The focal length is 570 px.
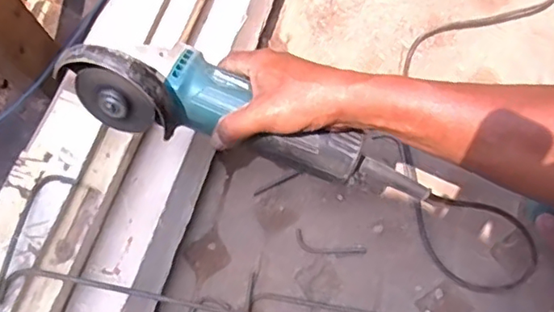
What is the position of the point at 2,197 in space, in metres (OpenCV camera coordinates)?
(-0.302, 0.046, 0.626)

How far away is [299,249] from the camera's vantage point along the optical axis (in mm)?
724

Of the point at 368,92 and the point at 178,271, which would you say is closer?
the point at 368,92

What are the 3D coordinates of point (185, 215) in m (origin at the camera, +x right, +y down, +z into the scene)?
(-0.114, 0.074, 0.706)

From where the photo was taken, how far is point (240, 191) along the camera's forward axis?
0.76m

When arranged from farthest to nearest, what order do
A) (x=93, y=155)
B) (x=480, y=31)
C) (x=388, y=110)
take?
(x=480, y=31)
(x=93, y=155)
(x=388, y=110)

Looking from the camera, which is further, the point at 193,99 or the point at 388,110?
the point at 193,99

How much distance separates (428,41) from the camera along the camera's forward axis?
0.81m

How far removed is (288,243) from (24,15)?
428mm

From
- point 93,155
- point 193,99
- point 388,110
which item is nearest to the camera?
point 388,110

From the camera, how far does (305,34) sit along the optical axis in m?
0.84

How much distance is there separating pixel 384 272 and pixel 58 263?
1.254 feet

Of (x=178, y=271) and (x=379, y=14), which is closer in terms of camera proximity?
(x=178, y=271)

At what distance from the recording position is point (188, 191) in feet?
2.32

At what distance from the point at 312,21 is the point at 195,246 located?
371 millimetres

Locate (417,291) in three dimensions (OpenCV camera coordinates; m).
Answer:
(0.171, 0.165, 0.694)

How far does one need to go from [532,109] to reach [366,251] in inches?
13.74

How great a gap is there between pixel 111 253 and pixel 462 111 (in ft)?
1.42

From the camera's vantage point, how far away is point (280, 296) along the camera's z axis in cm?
70.2

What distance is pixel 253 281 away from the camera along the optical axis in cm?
70.8

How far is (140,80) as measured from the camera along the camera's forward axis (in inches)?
18.21

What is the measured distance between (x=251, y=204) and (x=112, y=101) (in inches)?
11.83

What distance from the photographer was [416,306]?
0.69m
